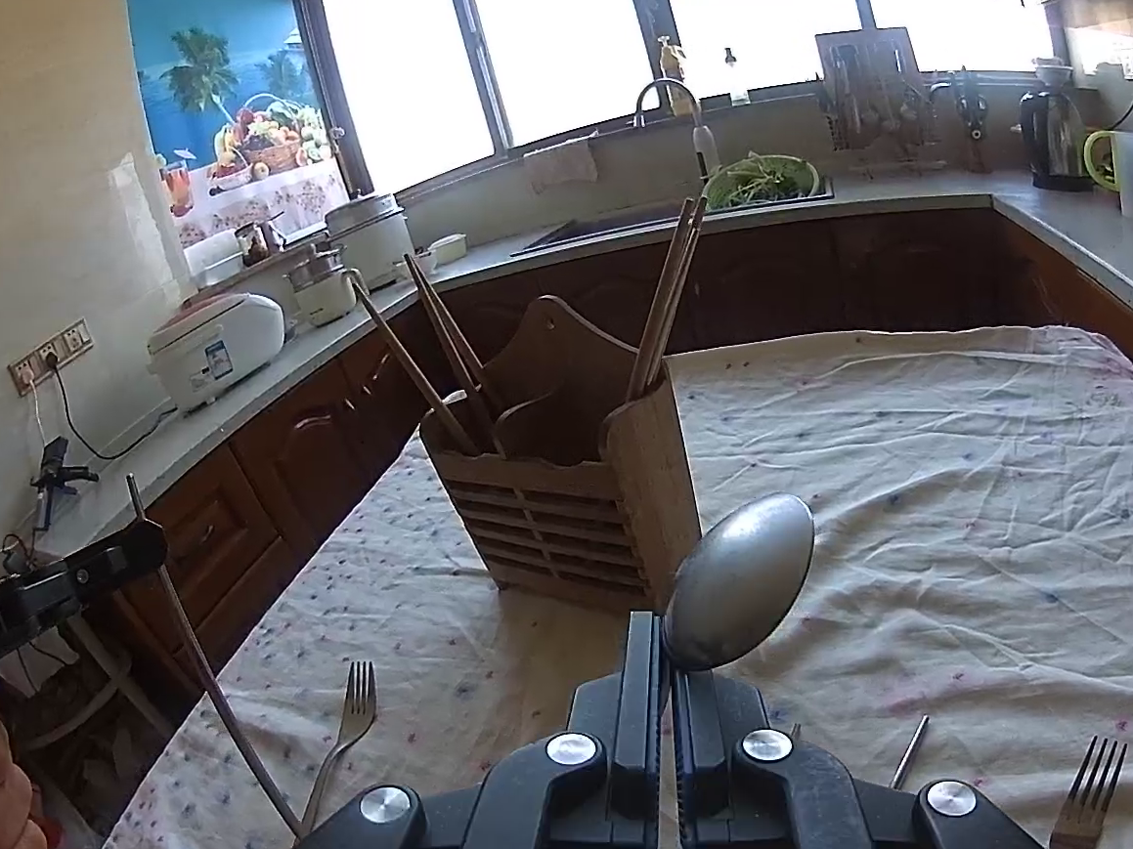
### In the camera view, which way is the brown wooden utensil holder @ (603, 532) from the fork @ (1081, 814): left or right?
left

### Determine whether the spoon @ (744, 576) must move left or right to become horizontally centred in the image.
left

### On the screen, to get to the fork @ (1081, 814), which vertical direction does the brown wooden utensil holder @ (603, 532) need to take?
down

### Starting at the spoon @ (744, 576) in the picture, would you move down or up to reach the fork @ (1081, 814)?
down

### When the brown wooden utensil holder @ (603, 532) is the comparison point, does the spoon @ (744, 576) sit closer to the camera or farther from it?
closer

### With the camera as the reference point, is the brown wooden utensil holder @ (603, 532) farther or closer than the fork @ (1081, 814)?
farther

